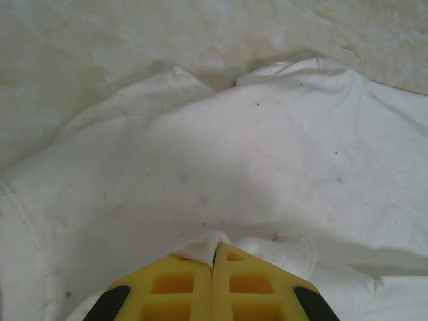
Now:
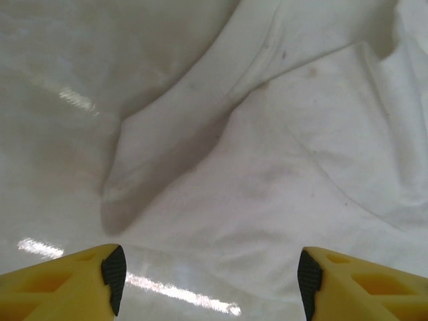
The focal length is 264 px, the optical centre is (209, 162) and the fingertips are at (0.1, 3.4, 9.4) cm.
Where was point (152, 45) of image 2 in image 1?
out of view
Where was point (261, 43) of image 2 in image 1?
[40, 304]
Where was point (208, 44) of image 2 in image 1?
out of view
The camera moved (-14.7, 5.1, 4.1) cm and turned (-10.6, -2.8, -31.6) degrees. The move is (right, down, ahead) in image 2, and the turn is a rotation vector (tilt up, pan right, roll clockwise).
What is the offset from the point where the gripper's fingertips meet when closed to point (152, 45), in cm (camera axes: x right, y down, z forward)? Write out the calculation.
In image 1: out of view, so can't triangulate
Depth ≈ 12.3 cm
Right of the camera = (x - centre x) * depth / focal length = (152 - 209) * 12.3 / 264 = -2.7 cm
Down from the camera = (y - centre y) * depth / focal length = (45 - 162) * 12.3 / 264 = -5.5 cm
Offset = (right, down, depth) - fingertips = (-2.7, -5.5, 12.3) - (0.1, 3.4, 9.4) = (-2.8, -8.9, 2.9) cm
Between the fingers? no
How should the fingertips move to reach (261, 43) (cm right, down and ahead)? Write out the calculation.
In image 1: (40, 304)
Lens distortion: small
Without the rotation = (40, 304) rotated by (10.6, 2.8, 31.6) degrees = (32, 150)
Shift in x = 32 - 261 = -229 px
Pixels from centre = 32 - 209 = -177 px
Depth = (focal length * move right - pixels from centre * move ahead) / shift = (264 * (-14.7) - (-177) * 4.1) / (-229) = (-3880.8 - (-725.7)) / (-229) = -3155.1 / (-229) = 13.8 cm
Right of the camera = (x - centre x) * depth / focal length = (261 - 209) * 13.8 / 264 = 2.7 cm
Down from the camera = (y - centre y) * depth / focal length = (43 - 162) * 13.8 / 264 = -6.2 cm
Offset = (right, down, depth) - fingertips = (2.7, -6.2, 13.8) - (0.1, 3.4, 9.4) = (2.6, -9.6, 4.4) cm
Between the fingers? no
